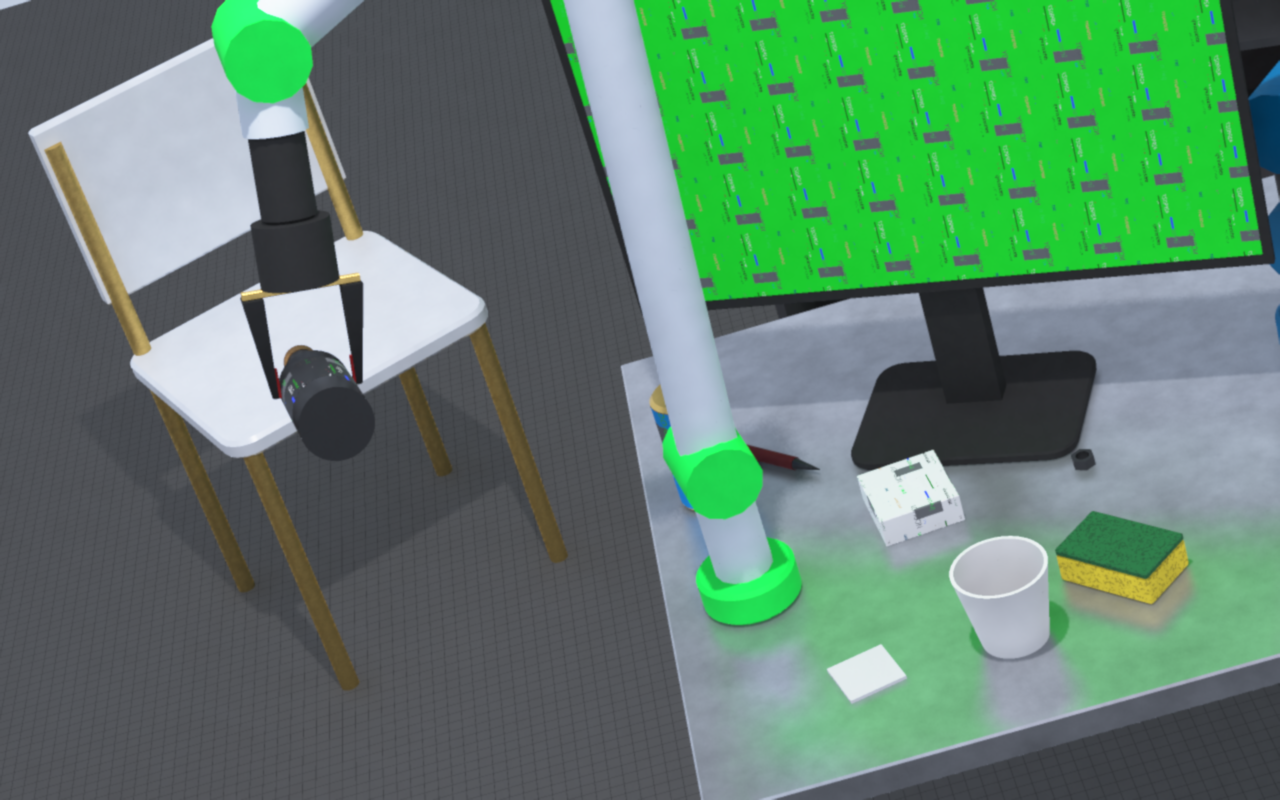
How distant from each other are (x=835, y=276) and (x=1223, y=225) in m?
0.366

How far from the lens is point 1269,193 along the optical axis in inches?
107.07

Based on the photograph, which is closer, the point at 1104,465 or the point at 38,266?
the point at 1104,465

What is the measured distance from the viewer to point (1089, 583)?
225.8 cm

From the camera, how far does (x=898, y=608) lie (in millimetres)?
2311

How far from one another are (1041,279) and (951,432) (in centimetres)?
17.9

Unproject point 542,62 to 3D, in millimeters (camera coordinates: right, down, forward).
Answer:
(-208, -721, 5618)

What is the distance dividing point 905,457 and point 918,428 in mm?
47

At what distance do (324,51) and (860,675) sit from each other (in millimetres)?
3999

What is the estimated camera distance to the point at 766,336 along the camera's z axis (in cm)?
275.5

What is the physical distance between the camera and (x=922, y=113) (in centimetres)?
234.8

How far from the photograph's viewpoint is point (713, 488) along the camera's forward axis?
227.5 centimetres

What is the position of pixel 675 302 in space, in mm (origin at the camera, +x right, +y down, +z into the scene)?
(30, -81, 2194)

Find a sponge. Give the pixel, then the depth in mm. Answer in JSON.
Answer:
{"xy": [1122, 556], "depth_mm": 2231}

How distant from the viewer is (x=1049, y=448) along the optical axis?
7.980 feet

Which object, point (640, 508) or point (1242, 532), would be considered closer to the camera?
point (1242, 532)

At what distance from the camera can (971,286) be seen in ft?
8.011

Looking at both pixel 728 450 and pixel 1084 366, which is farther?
pixel 1084 366

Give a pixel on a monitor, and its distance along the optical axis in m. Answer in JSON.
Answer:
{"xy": [949, 177], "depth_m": 2.379}
